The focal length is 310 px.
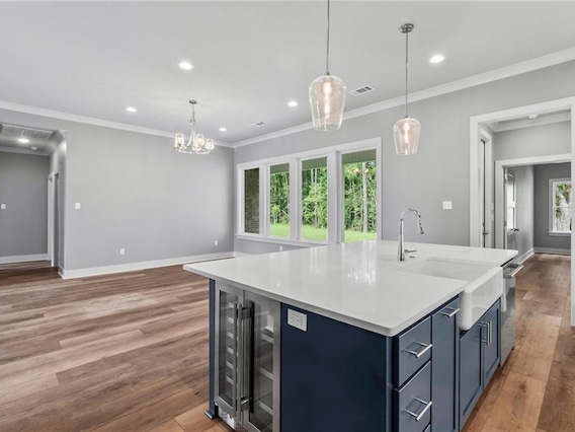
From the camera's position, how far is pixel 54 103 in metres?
4.95

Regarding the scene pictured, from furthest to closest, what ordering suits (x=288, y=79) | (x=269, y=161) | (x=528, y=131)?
(x=269, y=161)
(x=528, y=131)
(x=288, y=79)

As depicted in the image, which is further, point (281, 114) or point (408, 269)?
point (281, 114)

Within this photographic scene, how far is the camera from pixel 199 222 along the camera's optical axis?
24.0 feet

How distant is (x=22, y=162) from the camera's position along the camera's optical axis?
774 centimetres

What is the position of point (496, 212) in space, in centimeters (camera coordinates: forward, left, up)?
(576, -405, 7)

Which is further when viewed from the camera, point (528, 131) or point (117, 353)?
point (528, 131)

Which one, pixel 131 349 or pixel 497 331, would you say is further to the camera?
pixel 131 349

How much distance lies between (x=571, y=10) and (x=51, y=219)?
32.7ft

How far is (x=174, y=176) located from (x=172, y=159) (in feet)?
1.23

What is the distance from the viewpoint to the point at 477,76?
3672 mm

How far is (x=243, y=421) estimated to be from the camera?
1595mm

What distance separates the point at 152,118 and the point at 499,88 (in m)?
5.42

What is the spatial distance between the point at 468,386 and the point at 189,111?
5194mm

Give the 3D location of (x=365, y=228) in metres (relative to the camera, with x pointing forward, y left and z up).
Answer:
(5.32, -1.38, -0.22)

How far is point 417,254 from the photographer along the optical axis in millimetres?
2445

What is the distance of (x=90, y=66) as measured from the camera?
3632 millimetres

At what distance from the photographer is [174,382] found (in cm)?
221

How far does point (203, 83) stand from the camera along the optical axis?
4.06 meters

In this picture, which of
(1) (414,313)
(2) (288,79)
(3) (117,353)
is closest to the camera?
(1) (414,313)

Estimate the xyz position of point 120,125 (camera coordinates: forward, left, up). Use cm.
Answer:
(606, 321, 175)

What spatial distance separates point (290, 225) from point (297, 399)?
207 inches

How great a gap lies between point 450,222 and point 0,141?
8946 millimetres
